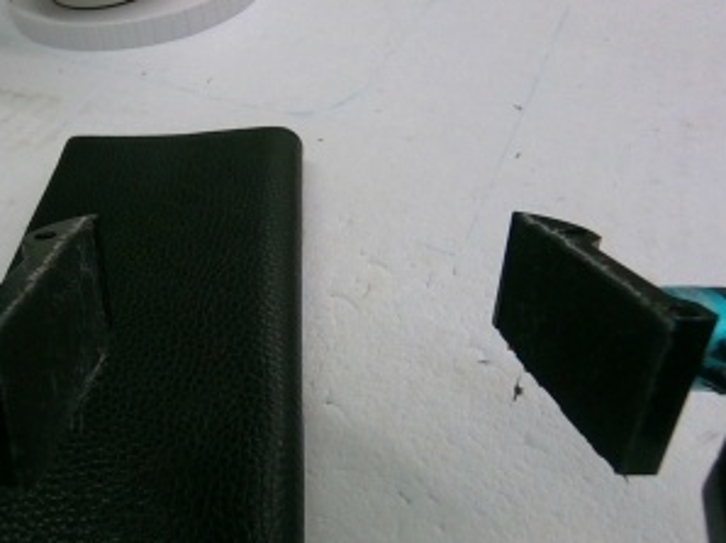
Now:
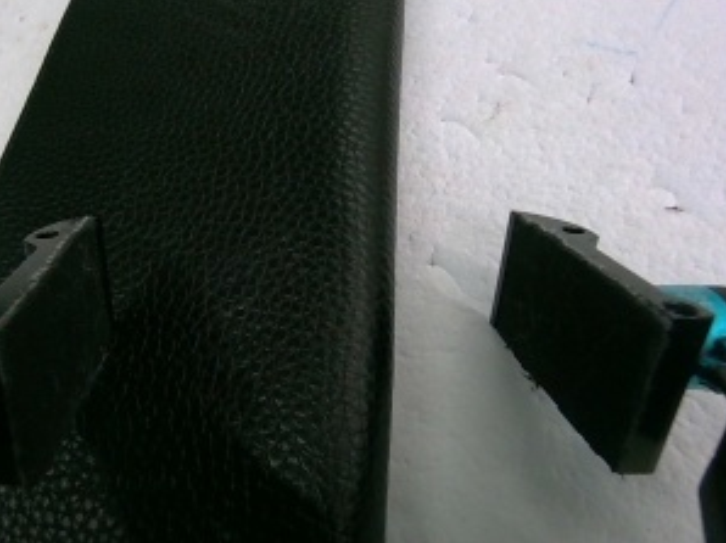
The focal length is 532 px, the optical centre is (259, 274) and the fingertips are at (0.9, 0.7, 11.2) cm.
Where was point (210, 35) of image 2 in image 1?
[166, 204]
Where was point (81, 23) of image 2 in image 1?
[64, 191]
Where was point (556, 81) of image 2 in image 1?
[406, 270]
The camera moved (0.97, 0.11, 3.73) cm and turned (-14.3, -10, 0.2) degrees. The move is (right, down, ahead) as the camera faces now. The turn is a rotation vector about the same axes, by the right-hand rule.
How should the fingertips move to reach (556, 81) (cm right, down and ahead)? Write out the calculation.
Same point in image 1: (406, 270)
Lens distortion: small
With the camera's turn undone = (406, 270) rotated by (14.3, 10, -0.2) degrees = (520, 128)
Disparity in y = 128 − 81 = 47 px
Pixels from centre = 128 − 274 = -146 px
Depth = (focal length × move down − pixels from centre × move ahead) / disparity = (532 × 0.11 − (-146) × 3.73) / 47 = (58.52 − (-544.58)) / 47 = 603.1 / 47 = 12.8 cm
Right of the camera = (x − centre x) × depth / focal length = (556 − 259) × 12.8 / 532 = 7.1 cm
Down from the camera = (y − centre y) × depth / focal length = (81 − 274) × 12.8 / 532 = -4.6 cm
From the fingertips = (right, down, depth) − fingertips = (7.1, -4.6, 12.8) − (0.9, 0.7, 11.2) = (6.2, -5.3, 1.6) cm
Is that point where the fingertips would close? no
